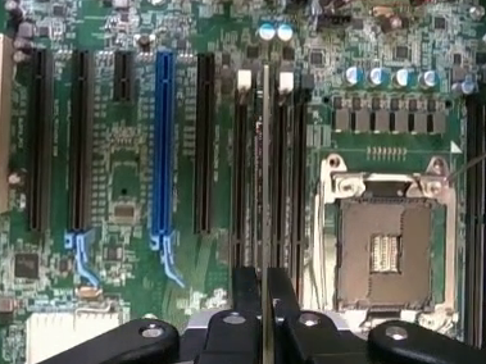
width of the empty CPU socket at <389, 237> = 5 centimetres
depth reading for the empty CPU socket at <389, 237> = 26 centimetres
